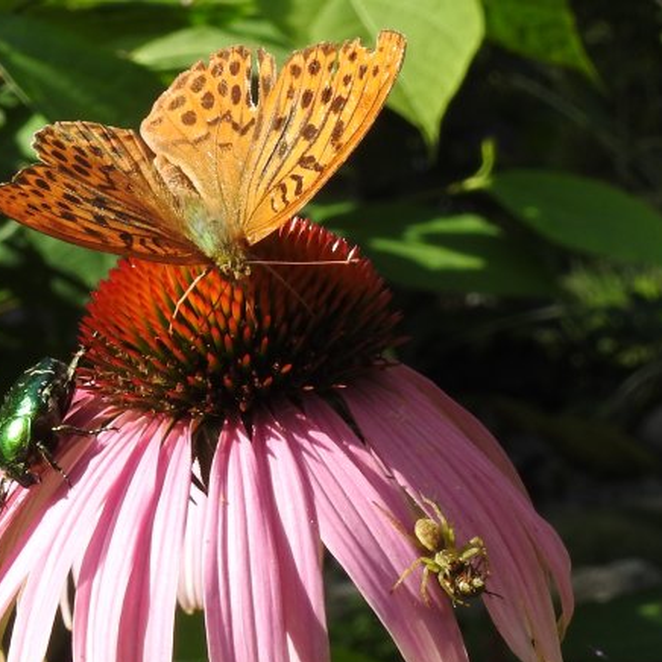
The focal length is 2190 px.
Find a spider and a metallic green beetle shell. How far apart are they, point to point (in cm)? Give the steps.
Spider: pixel (447, 559), depth ≈ 28.5 cm
Metallic green beetle shell: pixel (32, 419), depth ≈ 31.0 cm
Gap in the image plane ≈ 6.0 cm
Depth gap = 31.0 − 28.5 = 2.5 cm
Total distance = √(gap in the image plane² + depth gap²) = √(6.0² + 2.5²) = 6.5 cm
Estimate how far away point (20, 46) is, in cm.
37.0
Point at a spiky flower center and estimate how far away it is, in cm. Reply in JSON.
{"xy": [236, 328], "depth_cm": 31.8}
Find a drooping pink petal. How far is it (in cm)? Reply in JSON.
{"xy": [246, 612], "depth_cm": 28.1}
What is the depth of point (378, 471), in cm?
30.2
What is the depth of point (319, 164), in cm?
29.5
